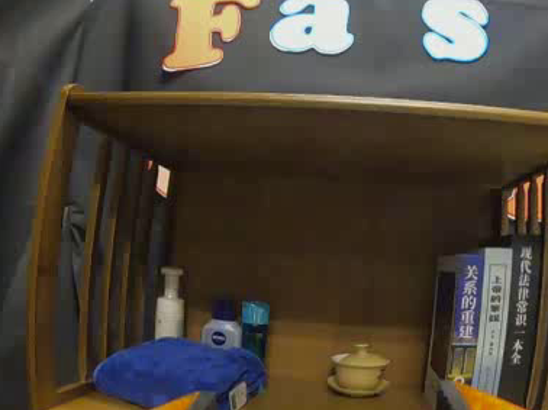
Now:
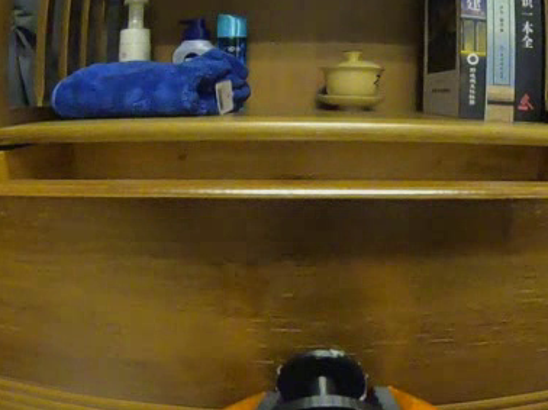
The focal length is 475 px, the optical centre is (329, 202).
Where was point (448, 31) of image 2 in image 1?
[446, 343]
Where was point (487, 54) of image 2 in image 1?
[474, 375]
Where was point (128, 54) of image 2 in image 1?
[163, 323]
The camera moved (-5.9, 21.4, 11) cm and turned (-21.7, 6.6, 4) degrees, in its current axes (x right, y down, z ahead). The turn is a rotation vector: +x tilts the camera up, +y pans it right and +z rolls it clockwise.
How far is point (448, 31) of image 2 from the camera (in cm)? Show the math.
Match in image 1: (446, 343)
Lens distortion: too large to triangulate
Depth by eye ≈ 54.0 cm
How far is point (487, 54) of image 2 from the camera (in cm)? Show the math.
Match in image 1: (474, 375)
Lens distortion: too large to triangulate
Depth by eye ≈ 50.3 cm
